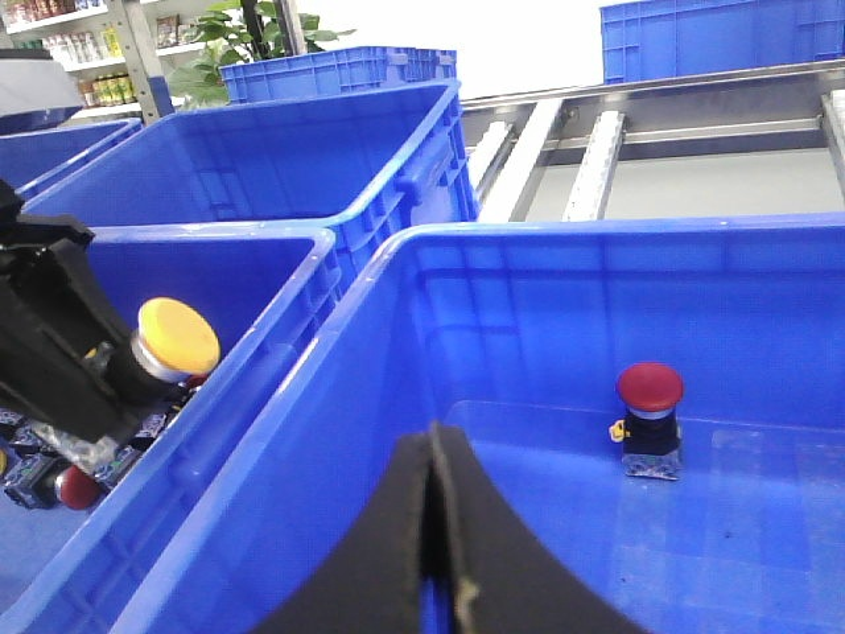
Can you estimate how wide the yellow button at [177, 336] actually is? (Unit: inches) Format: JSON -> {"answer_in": 1.6}
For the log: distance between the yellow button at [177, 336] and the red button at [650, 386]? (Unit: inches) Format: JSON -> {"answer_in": 10.3}
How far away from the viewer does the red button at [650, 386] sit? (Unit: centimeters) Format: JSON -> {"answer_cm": 38.3}
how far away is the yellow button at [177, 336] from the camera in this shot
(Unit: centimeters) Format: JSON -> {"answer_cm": 28.1}
